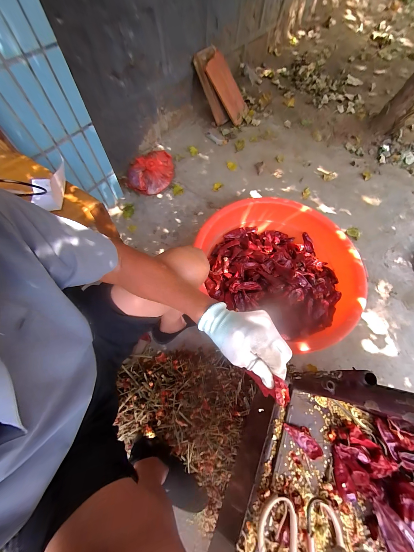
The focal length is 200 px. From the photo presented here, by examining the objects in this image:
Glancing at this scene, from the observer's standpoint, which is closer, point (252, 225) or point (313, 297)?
point (313, 297)

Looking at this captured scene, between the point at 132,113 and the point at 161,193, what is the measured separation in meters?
0.343

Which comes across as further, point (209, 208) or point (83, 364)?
point (209, 208)

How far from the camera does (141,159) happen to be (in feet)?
3.300

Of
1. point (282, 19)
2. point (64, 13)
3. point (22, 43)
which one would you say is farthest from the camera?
point (282, 19)

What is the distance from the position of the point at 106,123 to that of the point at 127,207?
0.350 metres

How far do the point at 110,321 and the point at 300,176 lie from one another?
117.7cm

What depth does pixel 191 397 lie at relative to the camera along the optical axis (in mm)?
620

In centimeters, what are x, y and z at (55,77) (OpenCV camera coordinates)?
(-46.3, -60.6, 61.4)

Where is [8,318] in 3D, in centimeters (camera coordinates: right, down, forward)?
(-20.8, 4.4, 21.1)

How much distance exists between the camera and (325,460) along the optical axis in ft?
1.065

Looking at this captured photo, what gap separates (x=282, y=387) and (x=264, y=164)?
114.1 centimetres

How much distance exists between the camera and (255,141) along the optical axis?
3.972 feet

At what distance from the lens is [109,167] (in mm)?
905

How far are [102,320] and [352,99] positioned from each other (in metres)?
1.946

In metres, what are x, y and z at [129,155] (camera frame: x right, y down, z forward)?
(-0.408, -0.636, 1.064)

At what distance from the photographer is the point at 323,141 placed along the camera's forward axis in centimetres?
122.2

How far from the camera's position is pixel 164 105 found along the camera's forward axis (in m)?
1.074

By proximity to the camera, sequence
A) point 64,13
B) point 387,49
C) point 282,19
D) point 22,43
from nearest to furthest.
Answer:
1. point 22,43
2. point 64,13
3. point 282,19
4. point 387,49

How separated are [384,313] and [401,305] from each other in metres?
0.089

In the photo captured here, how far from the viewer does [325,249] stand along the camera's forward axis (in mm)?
801

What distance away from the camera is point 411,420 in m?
0.188
